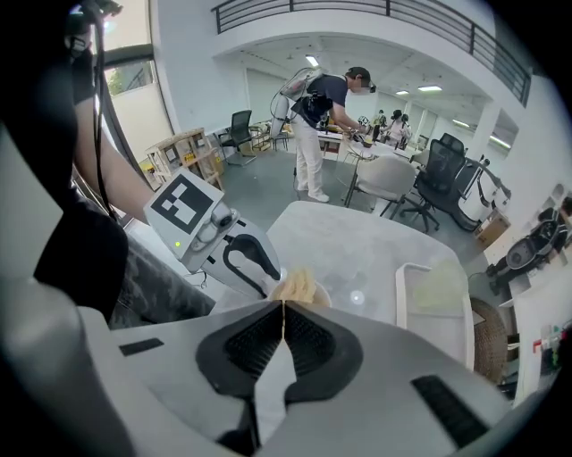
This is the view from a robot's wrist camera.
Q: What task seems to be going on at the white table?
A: Someone seems to be using hand-held grippers to handle pale yellowish items in a small round container.
Q: Could you tell me how far apart the spot near (297, 285) and the spot at pixel (342, 143) really are?
A: They're about 9.3 feet apart.
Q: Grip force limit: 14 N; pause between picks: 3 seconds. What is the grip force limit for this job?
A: The grip force limit is 14 N.
Q: What's the depth to the spot at pixel (202, 148)?
A: Around 3.9 feet.
Q: Tell me which of the spot at pixel (381, 249) and the spot at pixel (342, 143) sits nearer to the lens.
A: Should be the spot at pixel (381, 249).
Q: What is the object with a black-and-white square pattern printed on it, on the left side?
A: A hand-held gripper with a marker
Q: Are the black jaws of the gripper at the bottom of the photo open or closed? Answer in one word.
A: Closed
